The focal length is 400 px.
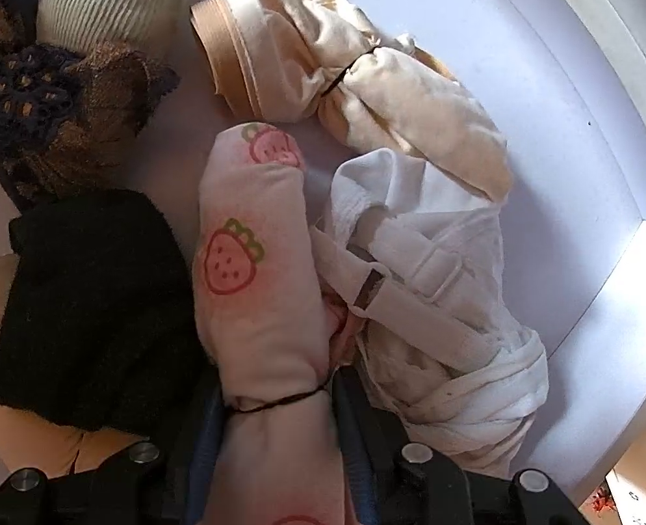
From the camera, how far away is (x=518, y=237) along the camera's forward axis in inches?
8.02

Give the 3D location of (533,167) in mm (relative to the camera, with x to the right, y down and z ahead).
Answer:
(125, -55, 208)

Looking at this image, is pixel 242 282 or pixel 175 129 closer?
pixel 242 282

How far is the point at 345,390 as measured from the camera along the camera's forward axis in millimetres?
98

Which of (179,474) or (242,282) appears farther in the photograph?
(242,282)

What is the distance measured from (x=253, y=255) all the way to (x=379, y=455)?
0.058m

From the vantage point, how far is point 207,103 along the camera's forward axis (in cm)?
17.2

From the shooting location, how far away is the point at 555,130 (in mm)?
211

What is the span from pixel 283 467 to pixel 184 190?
0.129 metres

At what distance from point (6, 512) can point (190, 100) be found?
0.176 meters

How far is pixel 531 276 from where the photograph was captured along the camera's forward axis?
0.673ft

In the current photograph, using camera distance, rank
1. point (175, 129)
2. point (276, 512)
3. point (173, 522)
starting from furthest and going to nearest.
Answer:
point (175, 129) > point (276, 512) > point (173, 522)

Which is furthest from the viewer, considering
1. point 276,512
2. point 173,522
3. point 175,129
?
point 175,129

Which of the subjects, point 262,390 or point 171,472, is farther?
point 262,390

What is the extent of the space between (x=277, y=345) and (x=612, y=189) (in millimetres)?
249

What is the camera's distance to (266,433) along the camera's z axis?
90 mm

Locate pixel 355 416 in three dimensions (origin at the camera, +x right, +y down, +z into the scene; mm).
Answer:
(8, 36, 89)

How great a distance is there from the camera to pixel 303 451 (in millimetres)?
89

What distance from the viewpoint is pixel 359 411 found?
0.090m

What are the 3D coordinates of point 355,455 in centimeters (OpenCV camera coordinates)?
(0.8, 4.2, 7.9)

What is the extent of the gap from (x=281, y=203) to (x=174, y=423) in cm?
6.4

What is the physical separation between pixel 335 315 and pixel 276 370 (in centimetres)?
3.5

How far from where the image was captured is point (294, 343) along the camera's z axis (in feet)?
0.331
